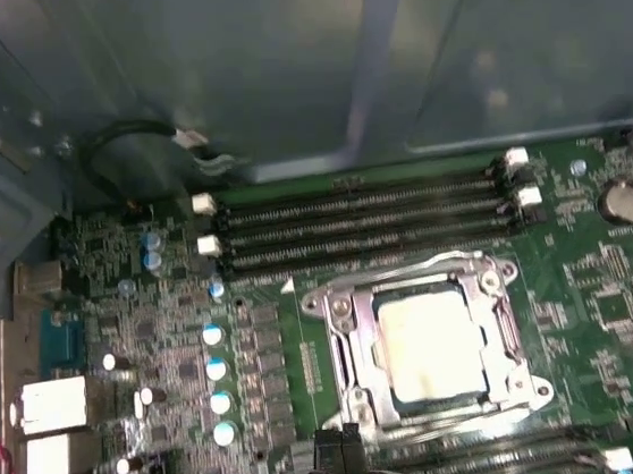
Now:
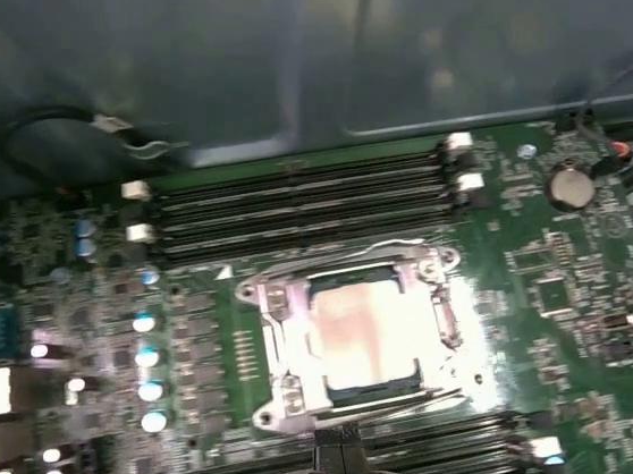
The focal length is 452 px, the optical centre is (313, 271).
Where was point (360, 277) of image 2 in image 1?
[422, 289]
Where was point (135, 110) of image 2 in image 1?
[209, 125]
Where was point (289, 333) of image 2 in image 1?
[355, 346]
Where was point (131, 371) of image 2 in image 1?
[197, 383]
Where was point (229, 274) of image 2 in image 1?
[292, 287]
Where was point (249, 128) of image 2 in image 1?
[313, 144]
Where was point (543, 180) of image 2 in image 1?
[596, 196]
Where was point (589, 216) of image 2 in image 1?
out of view
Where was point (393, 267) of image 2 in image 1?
[454, 279]
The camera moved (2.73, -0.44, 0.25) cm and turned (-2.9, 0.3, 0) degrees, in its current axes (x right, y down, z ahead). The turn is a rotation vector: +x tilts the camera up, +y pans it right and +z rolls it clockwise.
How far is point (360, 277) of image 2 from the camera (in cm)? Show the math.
In image 1: (422, 289)
Lens distortion: small
With the camera's turn undone = (422, 289) rotated by (2.9, -0.3, 0) degrees = (419, 266)
Shift in x = 419 - 360 = 59 px
Pixels from centre = 419 - 313 = 106 px
Depth = (focal length · move right - pixels from centre · move ahead) / shift = (452 · 2.73 - 106 · 0.25) / 59 = (1233.96 - 26.5) / 59 = 1207.46 / 59 = 20.5 cm
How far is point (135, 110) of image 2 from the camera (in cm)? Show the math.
In image 1: (209, 125)
Lens distortion: small
With the camera's turn undone = (209, 125) rotated by (2.9, -0.3, 0) degrees = (205, 99)
Shift in x = 205 - 135 = 70 px
Pixels from centre = 205 - 313 = -108 px
Depth = (focal length · move right - pixels from centre · move ahead) / shift = (452 · 2.73 - (-108) · 0.25) / 70 = (1233.96 - (-27)) / 70 = 1260.96 / 70 = 18.0 cm
